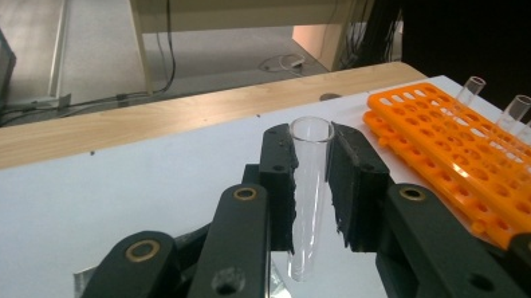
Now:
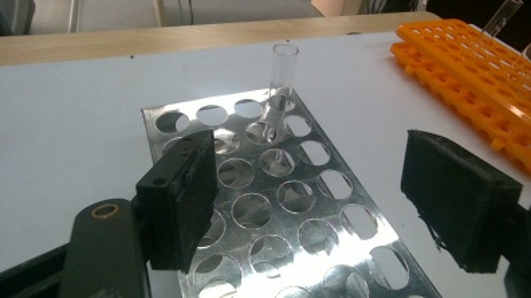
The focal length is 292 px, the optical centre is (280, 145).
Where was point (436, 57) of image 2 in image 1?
[407, 131]
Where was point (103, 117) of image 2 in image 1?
[56, 237]
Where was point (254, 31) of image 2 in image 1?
[226, 102]
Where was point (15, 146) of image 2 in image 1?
out of view
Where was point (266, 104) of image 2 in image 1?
hidden
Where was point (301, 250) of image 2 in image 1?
out of view
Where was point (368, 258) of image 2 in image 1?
out of view
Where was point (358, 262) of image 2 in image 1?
out of view
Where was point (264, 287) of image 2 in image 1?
out of view
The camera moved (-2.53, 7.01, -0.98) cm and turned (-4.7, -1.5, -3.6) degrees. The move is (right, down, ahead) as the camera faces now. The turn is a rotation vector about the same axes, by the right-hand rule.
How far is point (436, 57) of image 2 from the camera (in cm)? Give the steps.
Same point in image 1: (407, 131)
Lens distortion: small
With the camera's turn undone = (407, 131) rotated by (4.7, 1.5, 3.6) degrees = (418, 115)
Disparity in y = 115 − 57 = 58 px
Pixels from centre = 115 − 145 = -30 px
Depth = (focal length × move down − pixels from centre × move ahead) ÷ disparity = (292 × 7.01 − (-30) × (-0.98)) ÷ 58 = (2046.92 − 29.4) ÷ 58 = 2017.52 ÷ 58 = 34.8 cm
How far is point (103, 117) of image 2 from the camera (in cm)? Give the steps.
Same point in image 1: (56, 237)
Lens distortion: small
With the camera's turn undone = (56, 237) rotated by (4.7, 1.5, 3.6) degrees = (68, 196)
Disparity in y = 196 − 117 = 79 px
Pixels from centre = 196 − 145 = 51 px
Depth = (focal length × move down − pixels from centre × move ahead) ÷ disparity = (292 × 7.01 − 51 × (-0.98)) ÷ 79 = (2046.92 − (-49.98)) ÷ 79 = 2096.9 ÷ 79 = 26.5 cm
